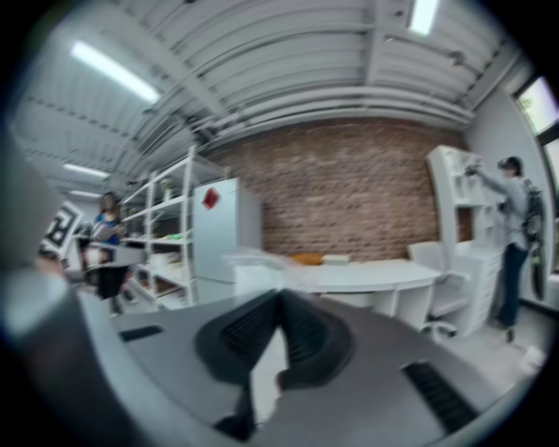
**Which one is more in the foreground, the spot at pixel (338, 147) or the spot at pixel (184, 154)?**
the spot at pixel (338, 147)

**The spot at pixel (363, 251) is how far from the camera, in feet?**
4.2 feet

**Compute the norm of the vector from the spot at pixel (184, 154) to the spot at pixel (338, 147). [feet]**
8.6 feet

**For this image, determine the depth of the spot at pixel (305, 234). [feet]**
4.8 feet

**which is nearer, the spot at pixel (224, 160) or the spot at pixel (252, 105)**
the spot at pixel (252, 105)

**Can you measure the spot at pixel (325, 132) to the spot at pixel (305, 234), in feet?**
4.4 feet

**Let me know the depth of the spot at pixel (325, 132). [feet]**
4.8 feet

